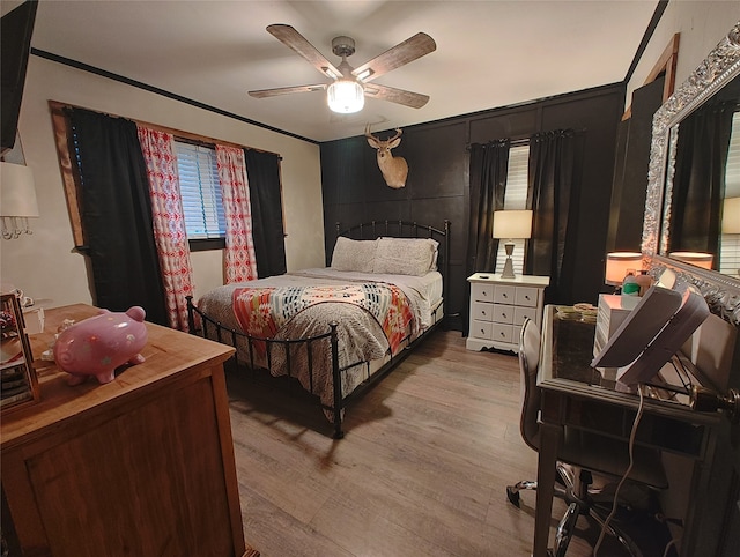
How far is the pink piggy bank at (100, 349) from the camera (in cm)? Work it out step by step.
Edges: (54, 343), (146, 343)
True span ≈ 23.9 cm
Span in the image = 146 − 54 = 92 px
Focal length ≈ 310 px
Distance from the camera = focal length × true span ÷ span in the image = 310 × 23.9 ÷ 92 = 80.5 cm
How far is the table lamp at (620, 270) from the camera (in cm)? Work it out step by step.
Edges: (605, 268), (642, 268)
True span ≈ 21.2 cm
Span in the image = 642 − 605 = 37 px
Distance from the camera = focal length × true span ÷ span in the image = 310 × 21.2 ÷ 37 = 177.6 cm
